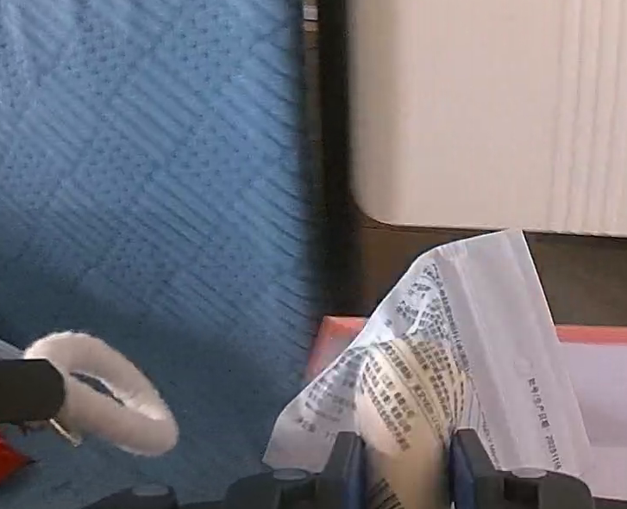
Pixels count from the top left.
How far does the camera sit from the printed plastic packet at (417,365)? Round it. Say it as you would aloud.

thirteen centimetres

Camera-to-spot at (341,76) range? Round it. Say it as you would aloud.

thirty-eight centimetres

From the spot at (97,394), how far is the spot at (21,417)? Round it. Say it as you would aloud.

four centimetres

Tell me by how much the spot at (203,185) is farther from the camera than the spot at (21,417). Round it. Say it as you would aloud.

twenty-eight centimetres

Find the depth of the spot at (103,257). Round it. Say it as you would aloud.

fifty-one centimetres

